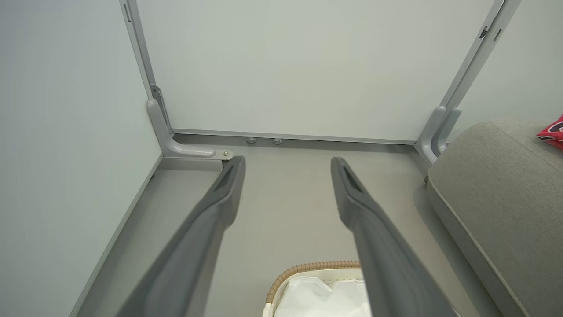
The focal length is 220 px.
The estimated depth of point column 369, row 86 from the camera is 69.1 centimeters.
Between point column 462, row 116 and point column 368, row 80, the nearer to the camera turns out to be point column 368, row 80.
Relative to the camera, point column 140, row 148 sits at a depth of 52.9 centimeters.
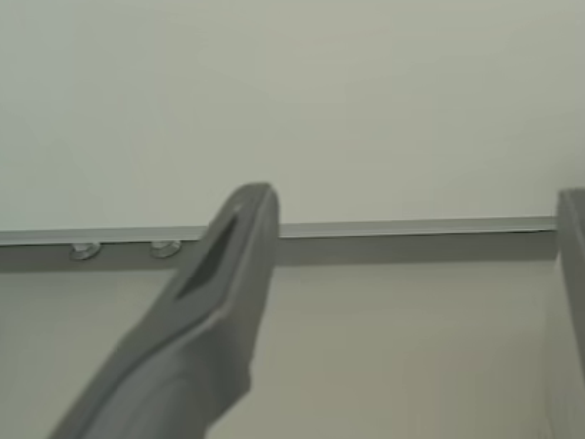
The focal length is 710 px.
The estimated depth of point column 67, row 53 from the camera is 73.7 centimeters.
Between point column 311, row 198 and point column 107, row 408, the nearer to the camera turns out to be point column 107, row 408.
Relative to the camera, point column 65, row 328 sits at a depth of 85.5 centimeters.
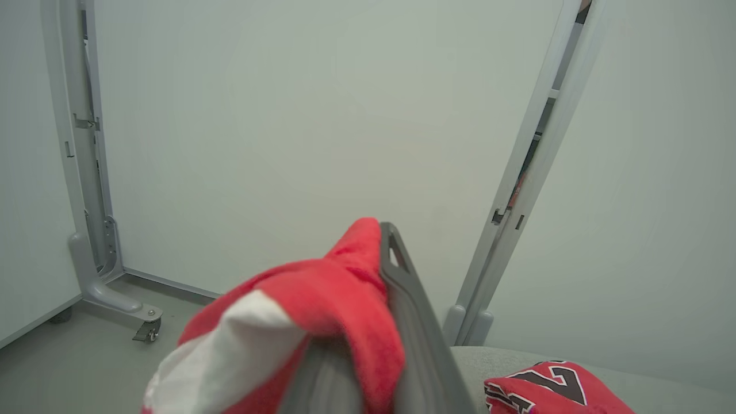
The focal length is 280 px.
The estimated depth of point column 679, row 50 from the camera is 47.8 centimeters.
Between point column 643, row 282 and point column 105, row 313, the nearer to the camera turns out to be point column 643, row 282.
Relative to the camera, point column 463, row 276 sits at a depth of 67.8 centimeters.
